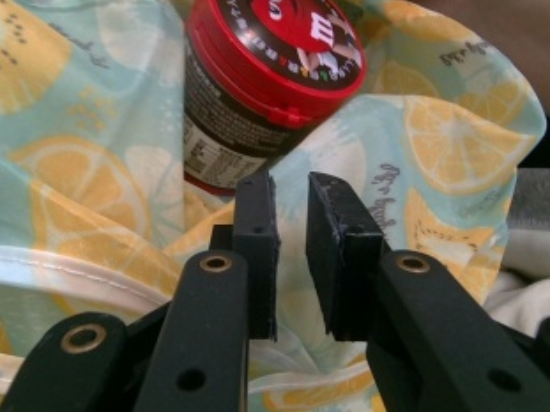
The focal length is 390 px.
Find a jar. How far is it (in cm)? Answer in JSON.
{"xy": [266, 85], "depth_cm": 12.0}
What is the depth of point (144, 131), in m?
0.13
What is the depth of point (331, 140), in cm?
11.8
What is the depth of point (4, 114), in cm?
11.3
